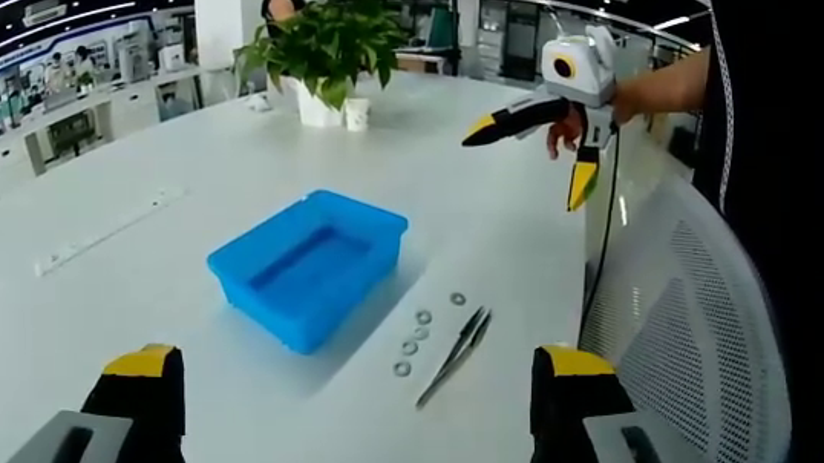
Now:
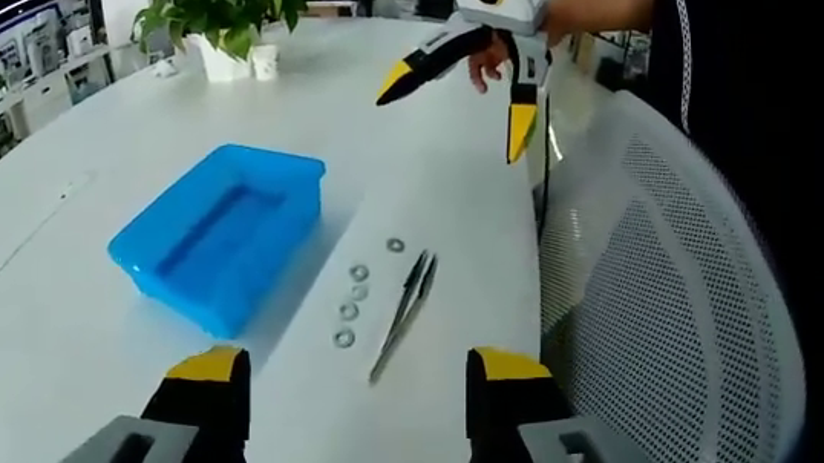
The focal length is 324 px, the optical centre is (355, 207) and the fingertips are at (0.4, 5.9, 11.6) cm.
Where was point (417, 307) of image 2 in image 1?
[468, 352]
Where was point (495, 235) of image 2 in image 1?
[546, 299]
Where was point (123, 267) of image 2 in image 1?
[219, 278]
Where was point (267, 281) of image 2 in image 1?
[344, 312]
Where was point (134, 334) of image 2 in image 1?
[215, 337]
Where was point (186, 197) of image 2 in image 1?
[282, 229]
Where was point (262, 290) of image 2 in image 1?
[339, 319]
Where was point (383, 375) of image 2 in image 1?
[430, 402]
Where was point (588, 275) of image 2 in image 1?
[623, 341]
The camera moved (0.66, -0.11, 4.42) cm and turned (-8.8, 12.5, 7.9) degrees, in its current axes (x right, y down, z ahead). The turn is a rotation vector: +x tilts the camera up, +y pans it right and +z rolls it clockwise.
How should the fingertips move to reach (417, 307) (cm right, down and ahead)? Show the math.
Same point in image 1: (468, 352)
Lens distortion: too large to triangulate
Depth ≈ 22.6 cm
Right of the camera ≈ 4.5 cm
Down from the camera ≈ 7.3 cm
From the fingertips = (right, down, depth) − fingertips = (4.5, 7.3, 22.6) − (0.4, 5.9, 11.6) = (4.1, 1.4, 11.0) cm
If I closed now, would that point be between the fingertips? no
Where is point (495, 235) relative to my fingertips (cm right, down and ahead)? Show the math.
Same point in image 1: (546, 299)
Lens distortion: too large to triangulate
Depth ≈ 28.3 cm
Right of the camera ≈ 13.1 cm
Down from the camera ≈ 2.6 cm
From the fingertips = (right, down, depth) − fingertips = (13.1, 2.6, 28.3) − (0.4, 5.9, 11.6) = (12.7, -3.3, 16.7) cm
If I closed now, would that point be between the fingertips? no
